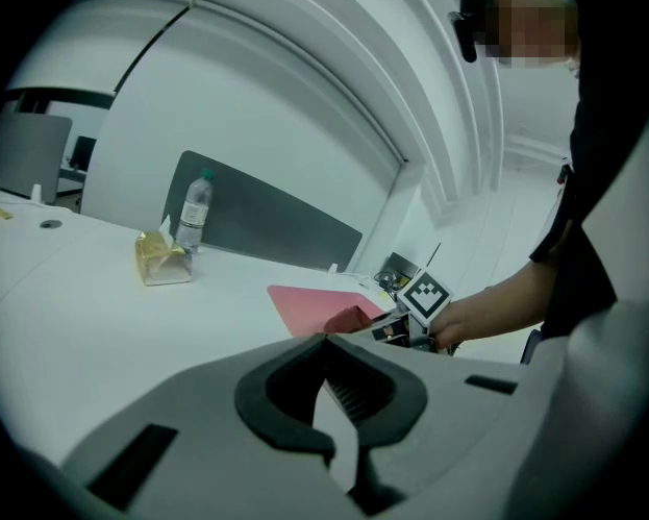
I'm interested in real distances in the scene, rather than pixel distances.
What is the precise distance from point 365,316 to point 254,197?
44.6cm

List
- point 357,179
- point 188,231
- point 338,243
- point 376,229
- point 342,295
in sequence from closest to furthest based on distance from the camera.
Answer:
1. point 188,231
2. point 342,295
3. point 338,243
4. point 357,179
5. point 376,229

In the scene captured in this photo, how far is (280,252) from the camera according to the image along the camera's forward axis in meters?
0.585

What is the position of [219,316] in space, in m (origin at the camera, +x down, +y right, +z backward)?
(0.094, -0.176, -0.227)

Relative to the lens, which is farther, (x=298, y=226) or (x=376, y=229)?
(x=376, y=229)

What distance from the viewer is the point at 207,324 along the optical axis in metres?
0.199

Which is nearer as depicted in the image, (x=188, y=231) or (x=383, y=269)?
(x=188, y=231)

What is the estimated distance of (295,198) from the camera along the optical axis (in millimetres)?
517

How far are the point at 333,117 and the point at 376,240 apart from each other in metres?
0.926

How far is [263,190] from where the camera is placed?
44.5 cm

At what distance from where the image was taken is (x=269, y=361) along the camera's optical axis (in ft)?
0.225

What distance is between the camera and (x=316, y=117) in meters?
0.661

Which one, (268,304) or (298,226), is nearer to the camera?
(268,304)

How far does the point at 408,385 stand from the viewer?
48mm

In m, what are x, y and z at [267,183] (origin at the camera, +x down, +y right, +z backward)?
(-0.235, -0.177, -0.443)

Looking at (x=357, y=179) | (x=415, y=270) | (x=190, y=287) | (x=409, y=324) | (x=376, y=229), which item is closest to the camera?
(x=409, y=324)

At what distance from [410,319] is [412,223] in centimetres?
132.3

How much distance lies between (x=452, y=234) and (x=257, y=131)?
219.6cm

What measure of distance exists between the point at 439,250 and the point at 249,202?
2104 millimetres

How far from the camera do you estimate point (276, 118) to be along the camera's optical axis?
22.38 inches

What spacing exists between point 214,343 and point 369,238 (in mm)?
1272

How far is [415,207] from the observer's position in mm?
1190

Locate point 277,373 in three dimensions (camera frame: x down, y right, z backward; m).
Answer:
(0.052, -0.022, -0.062)
